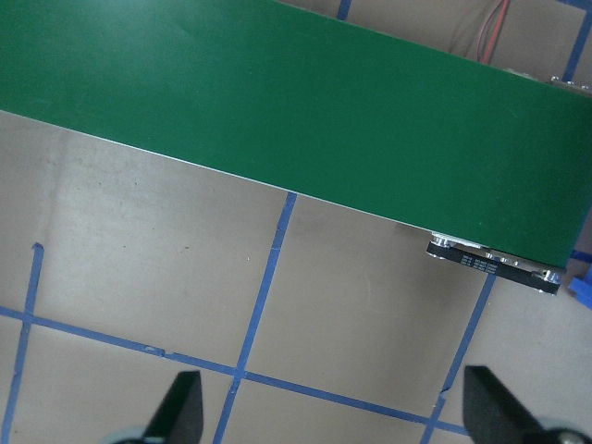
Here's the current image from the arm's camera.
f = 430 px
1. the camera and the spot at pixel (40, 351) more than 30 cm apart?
yes
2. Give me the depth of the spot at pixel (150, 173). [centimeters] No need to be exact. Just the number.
45
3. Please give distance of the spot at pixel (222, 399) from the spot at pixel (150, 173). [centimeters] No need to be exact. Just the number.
27
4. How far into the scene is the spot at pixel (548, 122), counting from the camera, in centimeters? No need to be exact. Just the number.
37
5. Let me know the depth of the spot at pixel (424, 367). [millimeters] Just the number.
498
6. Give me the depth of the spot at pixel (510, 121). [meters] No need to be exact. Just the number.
0.37
